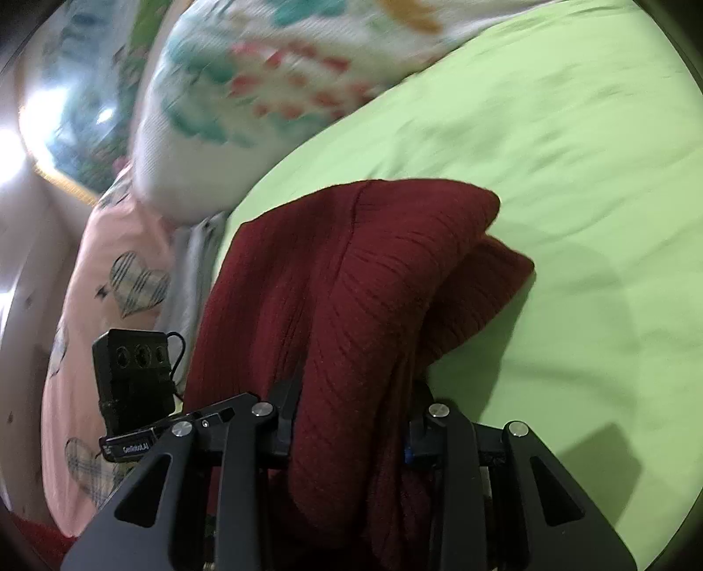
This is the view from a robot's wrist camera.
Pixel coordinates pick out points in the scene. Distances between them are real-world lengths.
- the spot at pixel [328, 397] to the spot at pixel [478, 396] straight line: 9.2 cm
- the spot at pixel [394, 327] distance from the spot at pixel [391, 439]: 3.9 cm
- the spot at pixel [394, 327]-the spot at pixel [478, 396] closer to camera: The spot at pixel [394, 327]
